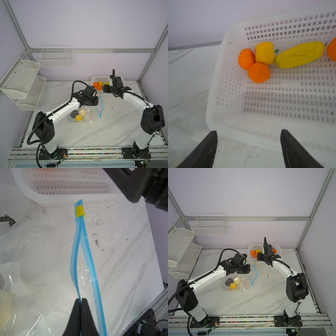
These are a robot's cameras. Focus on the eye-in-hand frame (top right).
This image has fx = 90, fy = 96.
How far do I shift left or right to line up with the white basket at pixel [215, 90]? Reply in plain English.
To be in line with the white basket at pixel [215, 90], the fingertips should slide 2.8 inches left.
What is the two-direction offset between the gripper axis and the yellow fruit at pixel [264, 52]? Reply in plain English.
You point straight at the yellow fruit at pixel [264, 52] after moving 1.9 inches right and 1.5 inches up.
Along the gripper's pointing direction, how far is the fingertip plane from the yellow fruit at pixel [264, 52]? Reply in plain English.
The axial distance from the jaws to the yellow fruit at pixel [264, 52] is 7.6 inches.
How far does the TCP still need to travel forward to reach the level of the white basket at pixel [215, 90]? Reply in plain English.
Along the gripper's pointing direction, the white basket at pixel [215, 90] lies ahead of the fingertips by 4.8 inches.
